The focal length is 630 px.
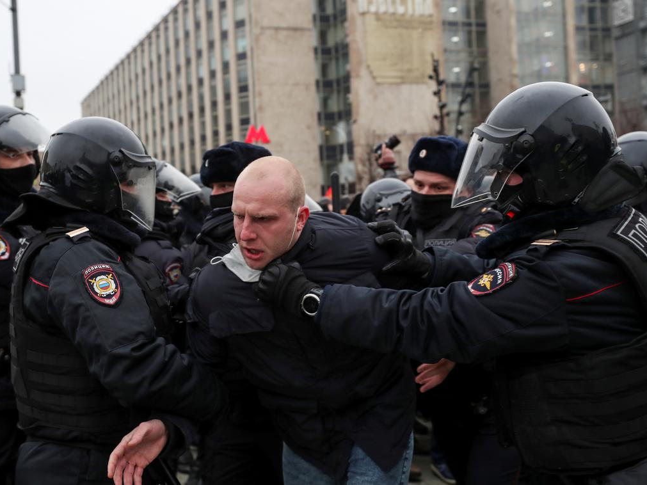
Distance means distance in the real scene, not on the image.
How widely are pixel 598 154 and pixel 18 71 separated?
11.1 meters

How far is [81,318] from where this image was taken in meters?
2.38

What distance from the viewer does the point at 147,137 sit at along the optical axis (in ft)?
223

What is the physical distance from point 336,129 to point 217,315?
48.6m

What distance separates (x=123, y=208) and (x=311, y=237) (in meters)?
0.93

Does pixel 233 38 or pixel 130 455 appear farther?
pixel 233 38

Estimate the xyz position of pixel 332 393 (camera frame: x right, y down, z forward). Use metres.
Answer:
(0.04, 0.60, 2.51)

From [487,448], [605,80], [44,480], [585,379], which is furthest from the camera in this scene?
[605,80]

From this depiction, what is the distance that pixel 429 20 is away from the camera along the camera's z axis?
4776 cm

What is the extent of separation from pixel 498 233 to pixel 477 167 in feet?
1.05

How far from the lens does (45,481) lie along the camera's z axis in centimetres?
251

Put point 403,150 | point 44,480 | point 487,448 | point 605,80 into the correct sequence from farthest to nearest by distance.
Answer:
point 605,80
point 403,150
point 487,448
point 44,480

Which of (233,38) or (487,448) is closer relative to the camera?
(487,448)

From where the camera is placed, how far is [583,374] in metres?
2.11

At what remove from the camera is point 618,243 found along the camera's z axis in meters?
2.11

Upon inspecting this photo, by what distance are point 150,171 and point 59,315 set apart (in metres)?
0.90

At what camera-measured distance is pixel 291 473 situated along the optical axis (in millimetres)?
2751

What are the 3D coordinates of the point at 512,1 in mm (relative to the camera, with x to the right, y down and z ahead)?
(15053, -19151, 50242)

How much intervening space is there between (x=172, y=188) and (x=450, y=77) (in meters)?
47.9

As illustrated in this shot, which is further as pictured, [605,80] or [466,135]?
[605,80]

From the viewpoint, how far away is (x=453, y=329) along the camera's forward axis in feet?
7.13

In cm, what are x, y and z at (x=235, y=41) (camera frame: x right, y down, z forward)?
(-732, -1679, 5262)

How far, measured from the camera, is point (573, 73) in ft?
168
